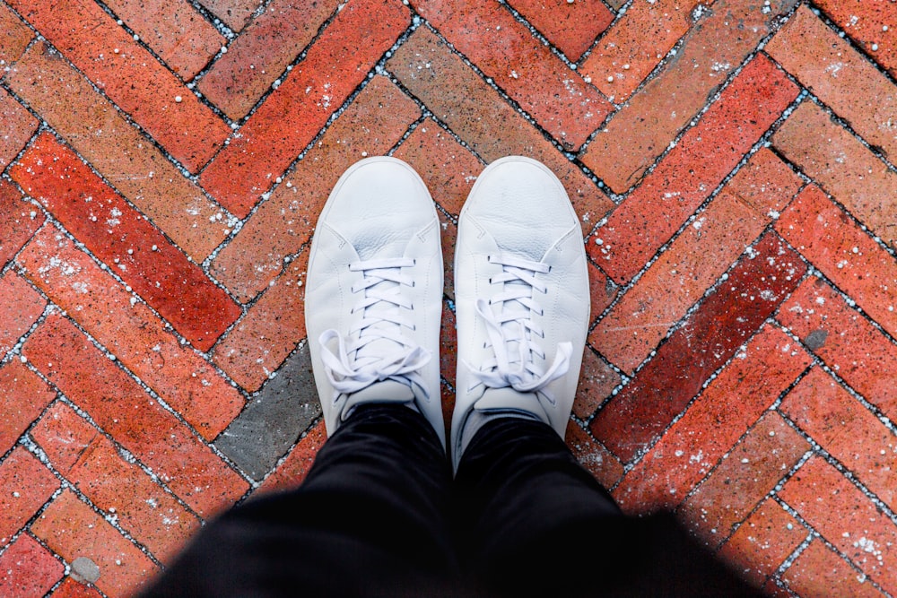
Prompt: How wide should I open the fingers to get around the white sneaker at 518,299 in inches?
Response: 4.1

Prompt: Would a 13 inches slot accommodate the pair of white sneakers at 488,296 widthwise? (Y/N)
Response: Y

Prompt: Give an estimate of the overall length of the orange brick at 692,169. Measure in inches.
Response: 8.2

Prompt: need distance the orange brick at 692,169 to the white sneaker at 518,299
Measure in inches.
Response: 6.7

Prompt: Say the depth of the orange brick at 692,169. Measure in inches.
Response: 22.5

